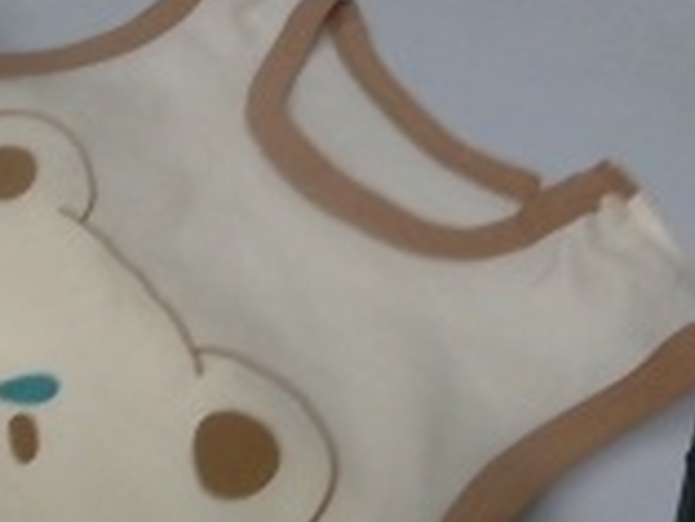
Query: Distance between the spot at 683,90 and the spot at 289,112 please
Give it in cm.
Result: Around 11.9 centimeters, point to point.
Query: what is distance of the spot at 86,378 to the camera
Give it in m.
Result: I'd say 0.231 meters.
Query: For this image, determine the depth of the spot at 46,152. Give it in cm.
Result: Roughly 28.3 centimeters.
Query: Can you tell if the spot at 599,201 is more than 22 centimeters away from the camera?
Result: Yep.
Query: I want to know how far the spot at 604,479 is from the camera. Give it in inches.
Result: Somewhere near 8.8 inches.
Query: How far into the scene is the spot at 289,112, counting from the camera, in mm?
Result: The depth is 301 millimeters.
